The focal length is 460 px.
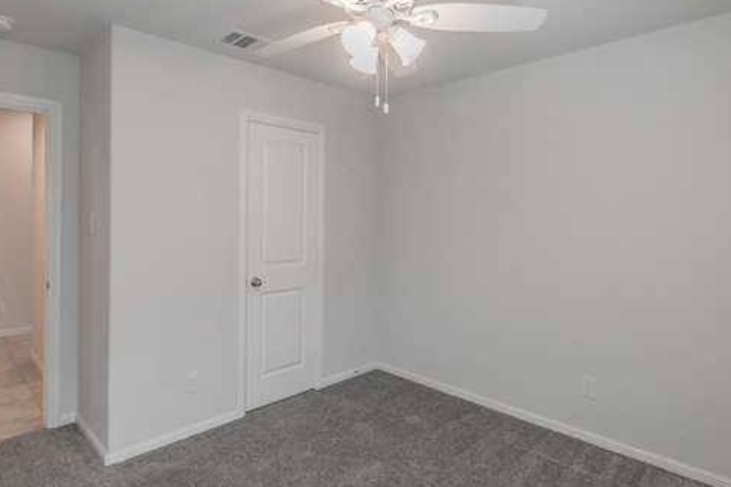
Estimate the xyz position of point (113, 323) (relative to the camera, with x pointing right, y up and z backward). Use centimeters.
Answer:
(-140, -44, -255)

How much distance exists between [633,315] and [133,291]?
290 cm

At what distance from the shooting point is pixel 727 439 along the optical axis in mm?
2381

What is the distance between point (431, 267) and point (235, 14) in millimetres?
2309

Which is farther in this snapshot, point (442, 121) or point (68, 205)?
point (442, 121)

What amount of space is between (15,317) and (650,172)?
6.20 metres

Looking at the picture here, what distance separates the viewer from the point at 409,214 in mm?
3877

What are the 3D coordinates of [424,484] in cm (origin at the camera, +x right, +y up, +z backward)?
(31, -126, -241)

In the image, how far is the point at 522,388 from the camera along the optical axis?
3.20 m

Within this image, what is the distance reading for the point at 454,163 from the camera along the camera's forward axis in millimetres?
3528

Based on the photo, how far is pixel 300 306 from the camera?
358cm

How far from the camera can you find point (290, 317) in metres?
3.51

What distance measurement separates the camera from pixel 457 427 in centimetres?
305

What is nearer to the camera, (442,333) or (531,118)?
(531,118)

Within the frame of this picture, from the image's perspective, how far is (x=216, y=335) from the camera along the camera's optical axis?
3033 millimetres

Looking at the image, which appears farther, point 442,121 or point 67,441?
point 442,121

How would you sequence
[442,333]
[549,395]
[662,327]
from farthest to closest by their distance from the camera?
1. [442,333]
2. [549,395]
3. [662,327]

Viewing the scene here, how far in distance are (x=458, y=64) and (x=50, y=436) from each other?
3.55 meters

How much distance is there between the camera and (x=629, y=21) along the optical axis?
7.89ft

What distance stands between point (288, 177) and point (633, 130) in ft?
7.48

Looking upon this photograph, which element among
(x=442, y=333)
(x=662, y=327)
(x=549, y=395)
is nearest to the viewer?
(x=662, y=327)

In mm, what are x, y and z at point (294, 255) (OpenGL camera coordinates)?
(-543, -90, -3508)

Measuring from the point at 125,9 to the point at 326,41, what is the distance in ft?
3.52
